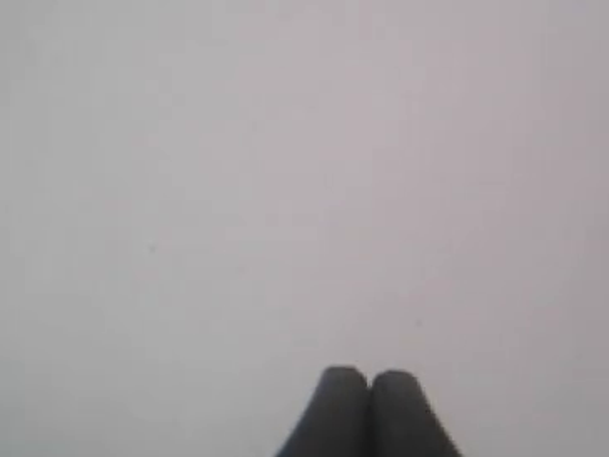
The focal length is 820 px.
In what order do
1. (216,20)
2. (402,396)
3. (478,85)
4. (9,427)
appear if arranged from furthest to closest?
(478,85) → (216,20) → (9,427) → (402,396)

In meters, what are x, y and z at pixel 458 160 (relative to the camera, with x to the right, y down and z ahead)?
(0.059, -0.026, 0.315)

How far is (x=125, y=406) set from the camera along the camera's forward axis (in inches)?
9.70

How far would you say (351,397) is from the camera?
10.6 cm

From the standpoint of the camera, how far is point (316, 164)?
0.940ft

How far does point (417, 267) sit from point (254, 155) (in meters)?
0.073

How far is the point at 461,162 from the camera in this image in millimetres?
315

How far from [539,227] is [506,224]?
17 mm

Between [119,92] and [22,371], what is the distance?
8.7 cm

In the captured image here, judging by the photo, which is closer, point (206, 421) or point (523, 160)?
point (206, 421)

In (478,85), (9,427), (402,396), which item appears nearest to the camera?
(402,396)

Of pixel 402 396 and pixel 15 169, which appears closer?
pixel 402 396

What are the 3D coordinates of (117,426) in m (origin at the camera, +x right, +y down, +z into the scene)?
(-0.054, 0.057, 0.245)

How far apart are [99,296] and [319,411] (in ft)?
0.518

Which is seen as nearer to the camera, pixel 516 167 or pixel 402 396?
pixel 402 396

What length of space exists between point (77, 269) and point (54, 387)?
0.034 m

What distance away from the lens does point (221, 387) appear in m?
0.259

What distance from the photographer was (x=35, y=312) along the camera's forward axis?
24.0 centimetres

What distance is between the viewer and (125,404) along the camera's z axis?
247 millimetres

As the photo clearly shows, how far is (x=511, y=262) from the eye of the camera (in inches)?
12.51

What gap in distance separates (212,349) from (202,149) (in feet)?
0.210

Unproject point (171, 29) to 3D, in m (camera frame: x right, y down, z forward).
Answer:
(-0.043, -0.065, 0.270)

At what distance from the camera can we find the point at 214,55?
0.905 ft
